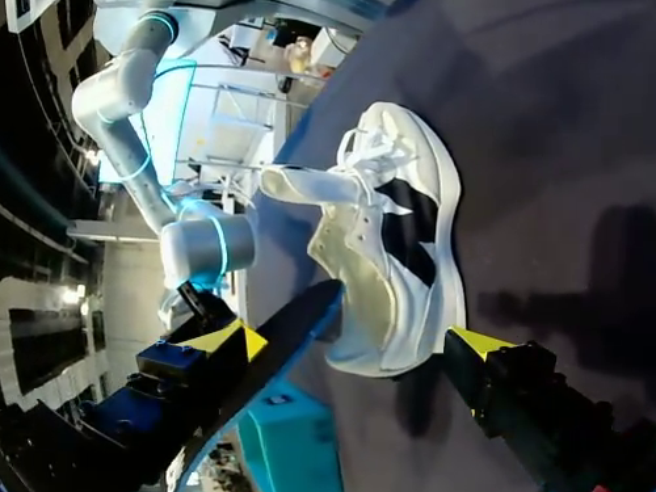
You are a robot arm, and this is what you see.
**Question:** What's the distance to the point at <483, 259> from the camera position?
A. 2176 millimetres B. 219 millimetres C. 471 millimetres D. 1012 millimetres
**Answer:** B. 219 millimetres

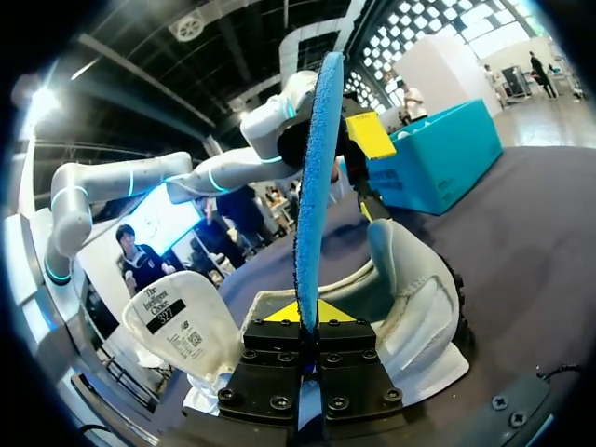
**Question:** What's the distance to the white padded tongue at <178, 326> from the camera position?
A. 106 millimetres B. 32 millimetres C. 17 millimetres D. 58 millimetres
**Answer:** A. 106 millimetres

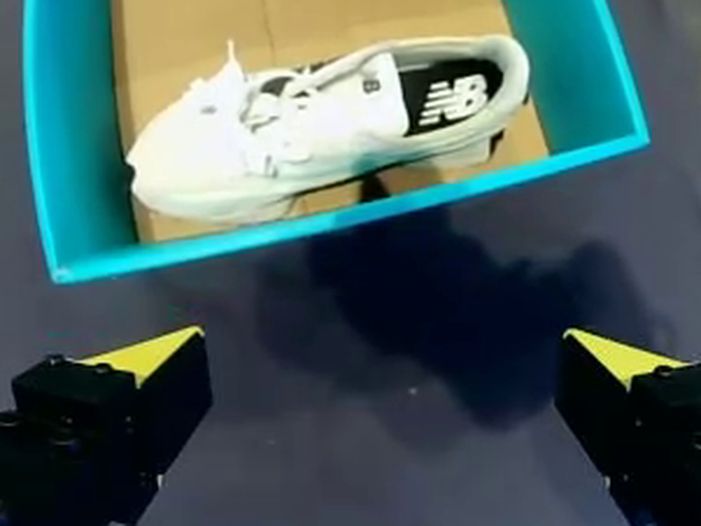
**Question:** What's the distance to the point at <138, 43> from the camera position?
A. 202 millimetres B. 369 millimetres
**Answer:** B. 369 millimetres

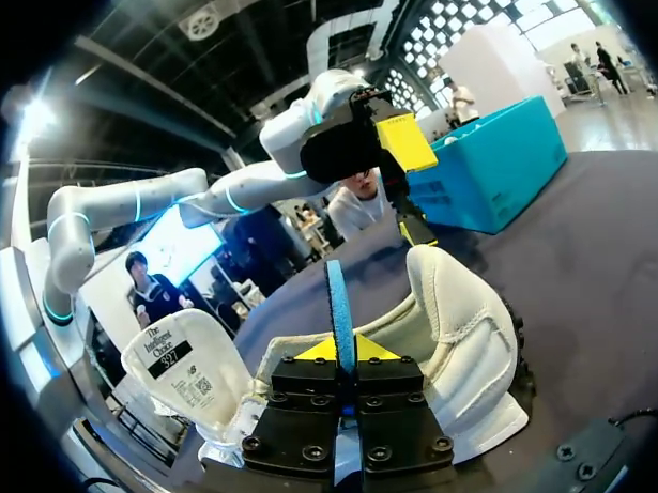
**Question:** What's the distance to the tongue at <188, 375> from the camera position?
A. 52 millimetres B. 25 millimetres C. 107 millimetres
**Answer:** C. 107 millimetres

